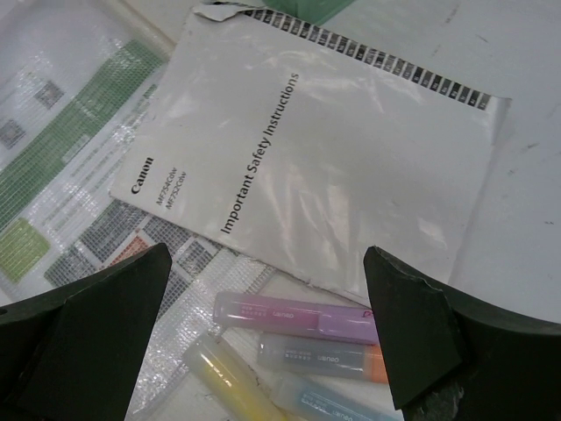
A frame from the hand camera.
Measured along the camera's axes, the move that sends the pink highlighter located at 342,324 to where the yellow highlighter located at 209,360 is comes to 93 millimetres to the left, 28 millimetres down and 8 millimetres forward.
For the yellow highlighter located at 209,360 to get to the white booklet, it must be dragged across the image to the right.
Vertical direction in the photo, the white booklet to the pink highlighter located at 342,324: down.
